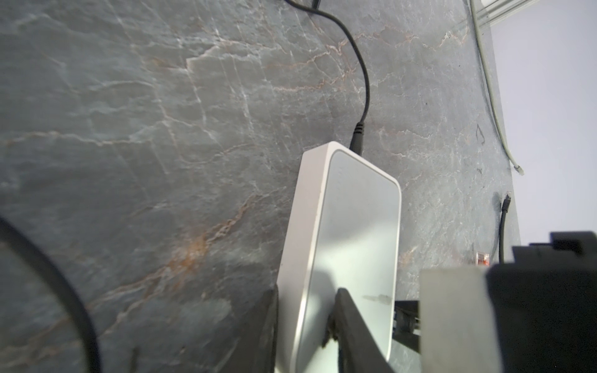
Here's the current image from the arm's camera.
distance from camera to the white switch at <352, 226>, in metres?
0.105 metres.
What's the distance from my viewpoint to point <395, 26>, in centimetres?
20.7 centimetres.
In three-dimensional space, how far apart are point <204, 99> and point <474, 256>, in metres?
0.356 metres.
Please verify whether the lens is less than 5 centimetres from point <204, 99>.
No.
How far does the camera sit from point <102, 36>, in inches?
2.9 inches.
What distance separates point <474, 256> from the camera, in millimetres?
283 millimetres.
